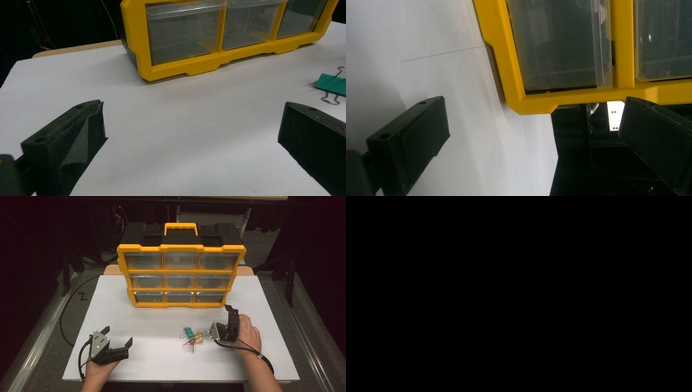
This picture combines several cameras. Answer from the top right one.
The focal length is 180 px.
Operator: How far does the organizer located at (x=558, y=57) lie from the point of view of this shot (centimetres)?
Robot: The organizer located at (x=558, y=57) sits about 15.4 cm away.
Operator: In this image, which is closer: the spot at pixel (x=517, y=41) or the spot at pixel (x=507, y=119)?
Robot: Looks like the spot at pixel (x=517, y=41).
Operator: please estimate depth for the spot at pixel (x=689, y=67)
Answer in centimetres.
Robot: The spot at pixel (x=689, y=67) sits about 12.6 cm away.
